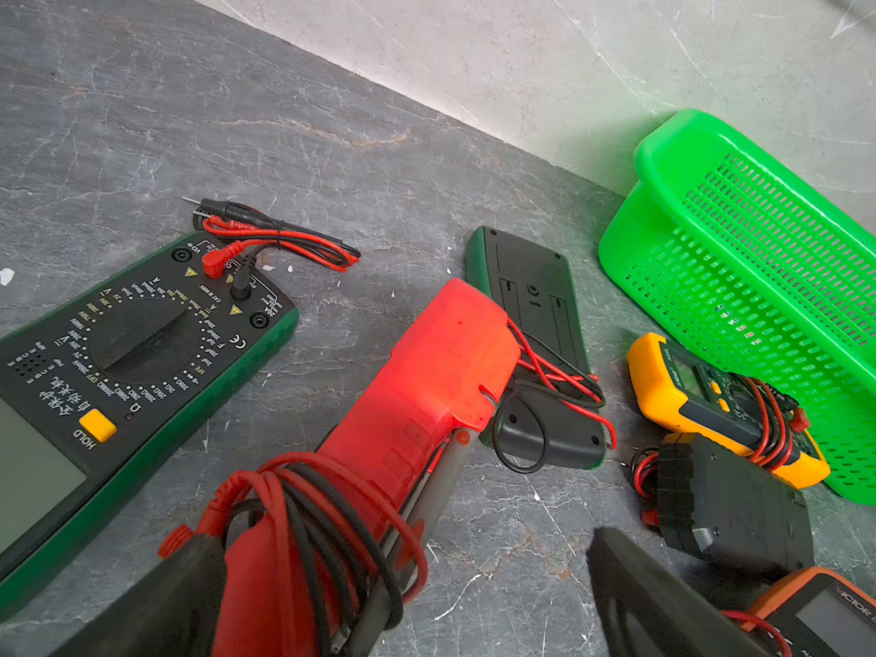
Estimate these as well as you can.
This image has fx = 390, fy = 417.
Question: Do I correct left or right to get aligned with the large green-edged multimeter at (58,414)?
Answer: To bring the tool in line with the large green-edged multimeter at (58,414), nudge it left.

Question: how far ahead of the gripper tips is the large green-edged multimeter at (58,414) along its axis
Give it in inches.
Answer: Along the gripper's pointing direction, the large green-edged multimeter at (58,414) lies ahead of the fingertips by 2.6 in.

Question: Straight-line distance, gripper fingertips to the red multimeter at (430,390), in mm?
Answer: The gap between the jaw tips and the red multimeter at (430,390) is about 72 mm.

